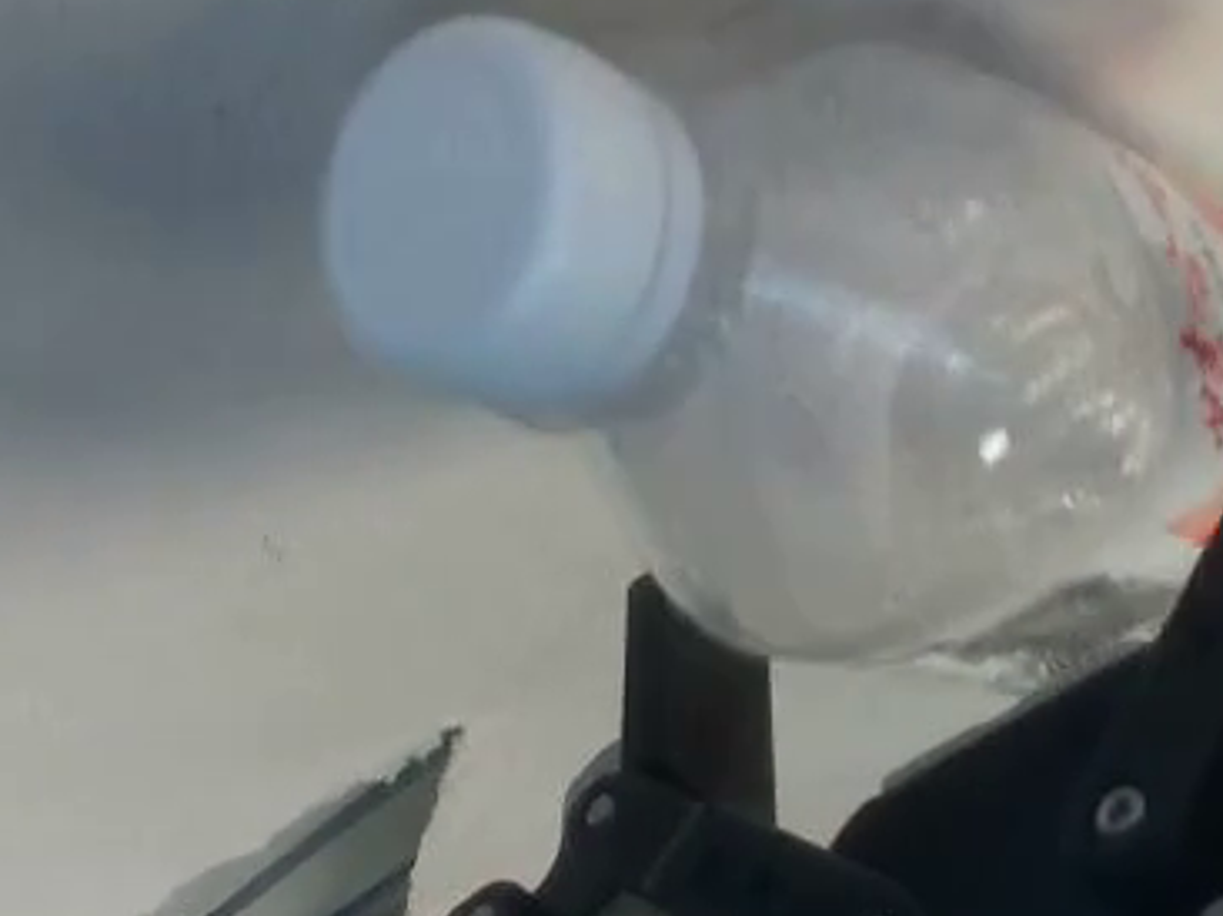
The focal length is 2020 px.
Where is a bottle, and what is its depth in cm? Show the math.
Pixel: (927, 376)
Edges: (651, 558), (950, 63)
Span in the image = √((950 − 651)² + (558 − 63)²) = 578 px
Real span ≈ 6.1 cm
Distance from the camera = focal length × real span ÷ span in the image = 2020 × 6.1 ÷ 578 = 21.3 cm
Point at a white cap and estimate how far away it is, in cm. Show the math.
Pixel: (512, 198)
Edges: (342, 135), (680, 304)
Span in the image = √((680 − 342)² + (304 − 135)²) = 378 px
Real span ≈ 3.3 cm
Distance from the camera = focal length × real span ÷ span in the image = 2020 × 3.3 ÷ 378 = 17.6 cm
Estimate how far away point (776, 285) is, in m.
0.19
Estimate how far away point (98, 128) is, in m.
0.20
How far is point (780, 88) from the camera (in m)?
0.20
